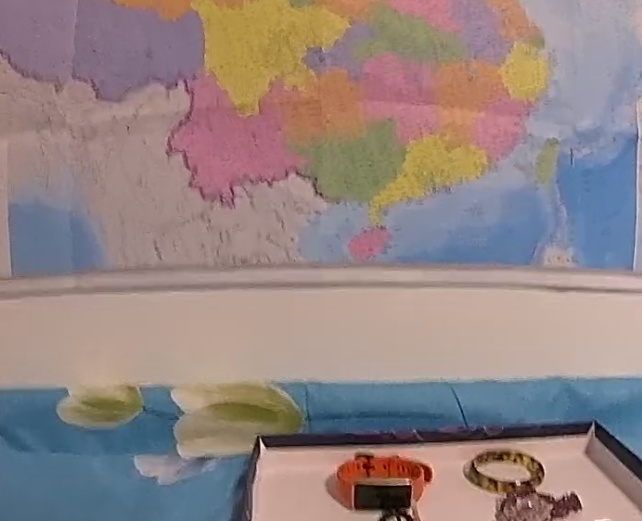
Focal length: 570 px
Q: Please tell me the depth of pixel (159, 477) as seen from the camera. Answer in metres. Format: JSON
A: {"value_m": 0.421}
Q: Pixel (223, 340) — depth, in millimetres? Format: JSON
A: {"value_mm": 527}
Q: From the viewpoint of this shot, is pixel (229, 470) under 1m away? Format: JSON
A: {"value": true}
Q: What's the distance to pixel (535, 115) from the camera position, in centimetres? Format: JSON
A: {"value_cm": 50.9}
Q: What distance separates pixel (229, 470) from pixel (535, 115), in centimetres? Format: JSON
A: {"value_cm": 42.3}
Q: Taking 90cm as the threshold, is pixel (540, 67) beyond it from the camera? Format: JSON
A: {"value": false}
